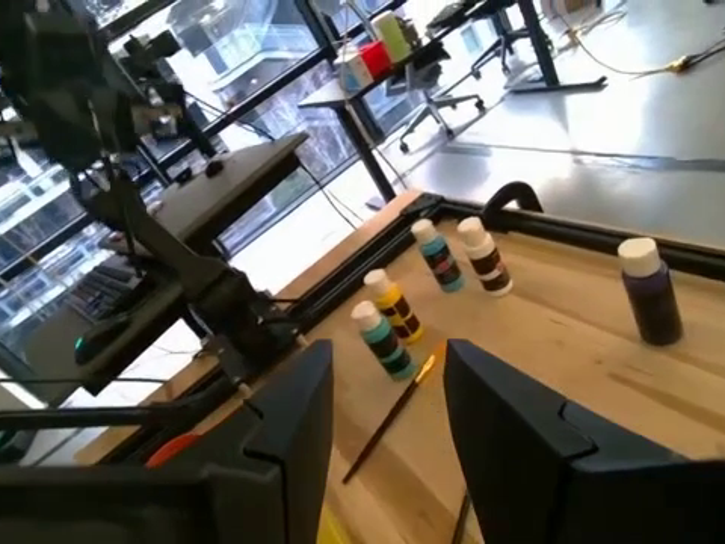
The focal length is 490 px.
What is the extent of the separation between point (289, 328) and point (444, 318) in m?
0.24

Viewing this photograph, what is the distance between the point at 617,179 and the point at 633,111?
0.63 m

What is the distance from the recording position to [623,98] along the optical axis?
8.653ft

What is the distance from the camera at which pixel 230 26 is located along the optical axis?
10.945 ft

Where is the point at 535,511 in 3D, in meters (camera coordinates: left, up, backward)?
(-0.023, -0.032, -0.065)

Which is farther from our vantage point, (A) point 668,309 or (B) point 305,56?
(B) point 305,56

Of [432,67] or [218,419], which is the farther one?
[432,67]

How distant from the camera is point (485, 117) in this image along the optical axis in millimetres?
3425

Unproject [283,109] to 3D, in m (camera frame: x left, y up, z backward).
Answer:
(0.589, 1.204, -3.601)

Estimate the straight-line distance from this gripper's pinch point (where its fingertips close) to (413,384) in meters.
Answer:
0.45

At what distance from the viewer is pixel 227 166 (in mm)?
1307

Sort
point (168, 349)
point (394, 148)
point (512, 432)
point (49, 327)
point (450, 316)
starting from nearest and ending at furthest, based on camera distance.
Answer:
1. point (512, 432)
2. point (450, 316)
3. point (168, 349)
4. point (49, 327)
5. point (394, 148)

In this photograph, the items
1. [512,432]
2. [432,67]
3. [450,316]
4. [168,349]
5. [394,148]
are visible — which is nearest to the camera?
[512,432]

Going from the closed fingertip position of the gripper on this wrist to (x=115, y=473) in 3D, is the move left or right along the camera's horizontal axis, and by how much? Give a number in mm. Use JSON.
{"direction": "left", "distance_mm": 25}

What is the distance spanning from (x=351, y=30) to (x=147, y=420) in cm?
353.0

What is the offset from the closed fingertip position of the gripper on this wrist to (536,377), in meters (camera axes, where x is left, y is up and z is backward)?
(-0.159, -0.082, -0.361)

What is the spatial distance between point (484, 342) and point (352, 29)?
3.58m

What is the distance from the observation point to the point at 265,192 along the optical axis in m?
1.12

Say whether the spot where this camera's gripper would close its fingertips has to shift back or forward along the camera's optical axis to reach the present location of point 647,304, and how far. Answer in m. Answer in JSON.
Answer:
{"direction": "forward", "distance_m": 0.297}

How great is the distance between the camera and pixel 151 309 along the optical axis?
3.215 feet

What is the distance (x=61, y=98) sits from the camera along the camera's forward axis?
0.39 metres

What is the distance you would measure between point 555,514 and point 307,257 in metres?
2.97

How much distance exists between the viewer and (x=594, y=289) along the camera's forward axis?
0.52 metres

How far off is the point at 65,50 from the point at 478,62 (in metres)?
3.90

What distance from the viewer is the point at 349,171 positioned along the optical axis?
3.74 metres

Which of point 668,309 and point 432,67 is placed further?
point 432,67

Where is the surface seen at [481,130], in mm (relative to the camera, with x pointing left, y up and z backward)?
(-790, 944, -3280)
